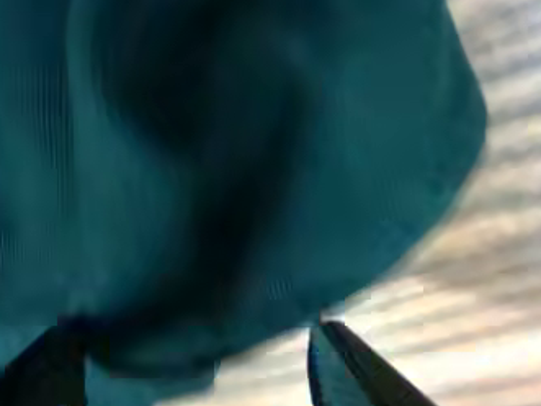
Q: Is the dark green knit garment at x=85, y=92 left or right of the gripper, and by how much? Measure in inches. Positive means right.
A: -0.9
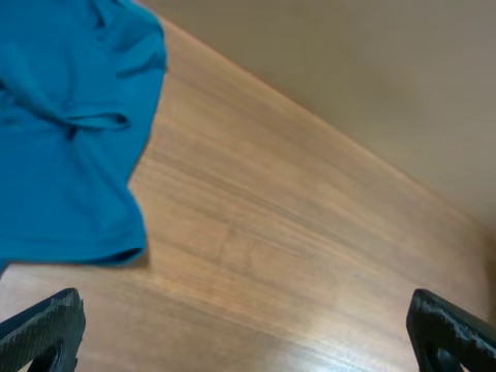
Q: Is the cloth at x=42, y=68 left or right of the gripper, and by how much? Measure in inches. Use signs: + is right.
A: -8.4
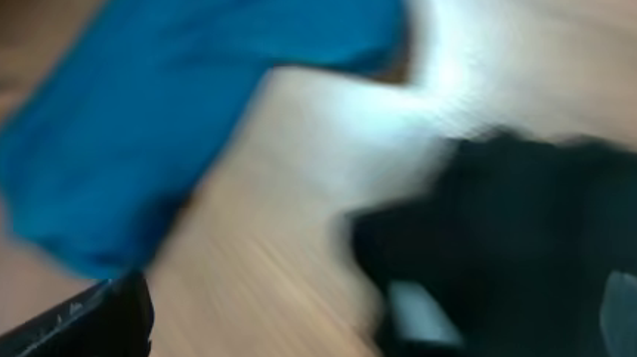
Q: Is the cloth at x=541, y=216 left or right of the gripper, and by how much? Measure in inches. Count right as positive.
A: 3.4
